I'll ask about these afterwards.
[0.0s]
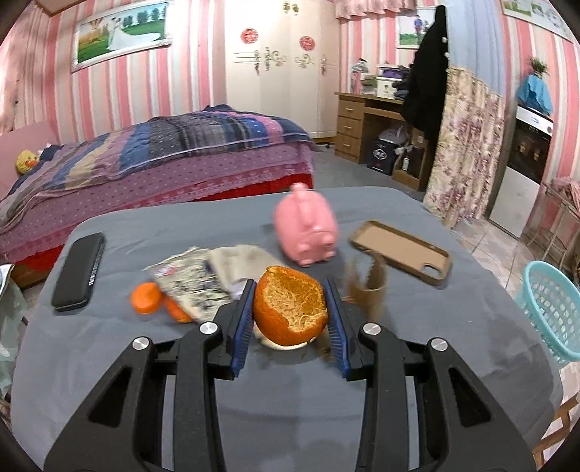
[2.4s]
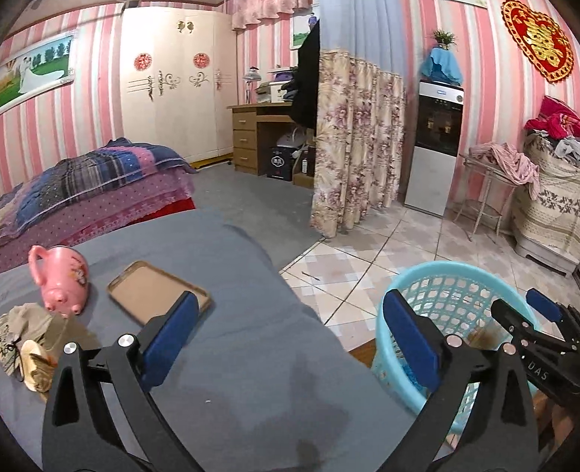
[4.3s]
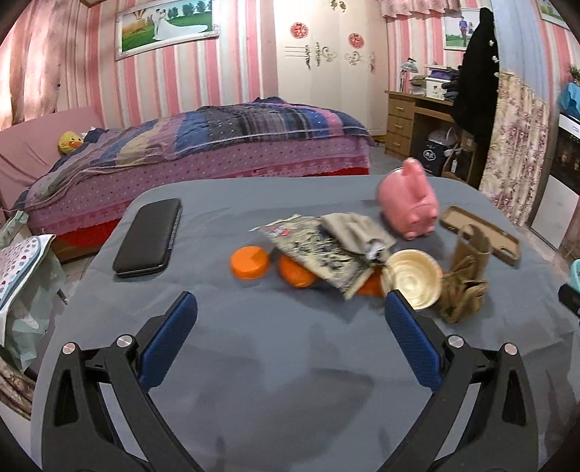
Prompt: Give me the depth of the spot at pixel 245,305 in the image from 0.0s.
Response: 9.4 cm

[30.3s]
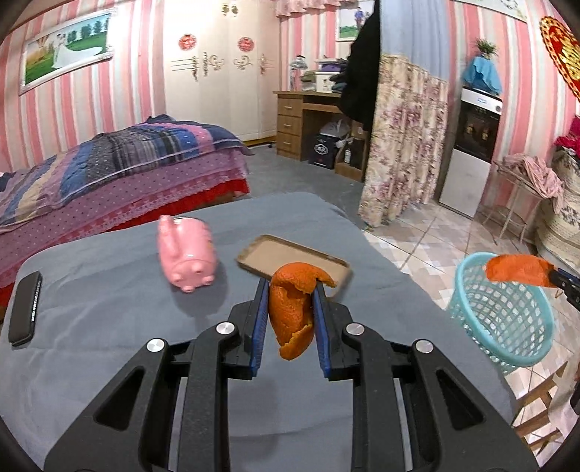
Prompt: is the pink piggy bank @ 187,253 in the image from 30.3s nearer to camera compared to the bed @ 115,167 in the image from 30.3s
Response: Yes

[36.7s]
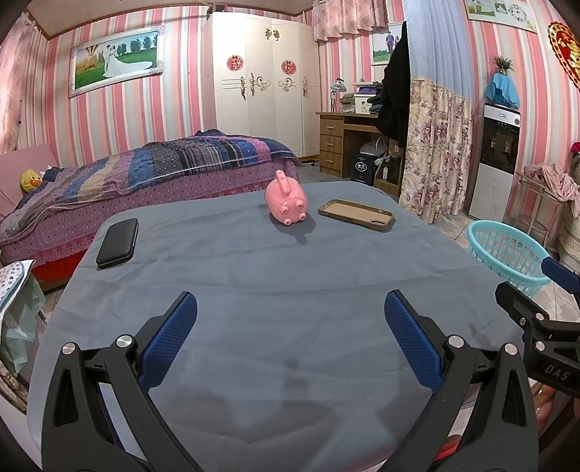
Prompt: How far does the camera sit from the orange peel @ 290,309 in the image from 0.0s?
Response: 9.7 cm

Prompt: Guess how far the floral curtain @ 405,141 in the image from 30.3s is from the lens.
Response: 101.6 cm

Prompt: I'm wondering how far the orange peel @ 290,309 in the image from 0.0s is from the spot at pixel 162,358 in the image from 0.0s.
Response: 5.7 cm

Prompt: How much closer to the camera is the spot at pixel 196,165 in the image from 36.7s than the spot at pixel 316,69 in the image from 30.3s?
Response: 102.3 cm

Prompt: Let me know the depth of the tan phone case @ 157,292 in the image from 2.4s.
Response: 23.7 cm

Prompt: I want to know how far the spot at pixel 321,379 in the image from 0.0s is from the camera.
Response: 16.9 cm

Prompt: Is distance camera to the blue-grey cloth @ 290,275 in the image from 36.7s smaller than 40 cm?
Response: Yes

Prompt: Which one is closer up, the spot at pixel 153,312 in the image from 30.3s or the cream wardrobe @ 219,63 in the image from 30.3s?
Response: The spot at pixel 153,312 in the image from 30.3s

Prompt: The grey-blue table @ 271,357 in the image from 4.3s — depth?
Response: 16.0 cm

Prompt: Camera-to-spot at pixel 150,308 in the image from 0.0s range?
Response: 21.3 cm

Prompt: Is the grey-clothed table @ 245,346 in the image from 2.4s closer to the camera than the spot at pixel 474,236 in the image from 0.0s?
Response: Yes

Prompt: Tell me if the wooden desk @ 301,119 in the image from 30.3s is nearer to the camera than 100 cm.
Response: No

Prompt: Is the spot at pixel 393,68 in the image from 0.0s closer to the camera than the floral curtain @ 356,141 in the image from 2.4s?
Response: No

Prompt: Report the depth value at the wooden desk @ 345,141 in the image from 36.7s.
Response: 229.3 cm

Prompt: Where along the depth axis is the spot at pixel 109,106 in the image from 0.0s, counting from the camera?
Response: 175.6 cm

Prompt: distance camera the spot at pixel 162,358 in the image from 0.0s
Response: 6.1 cm

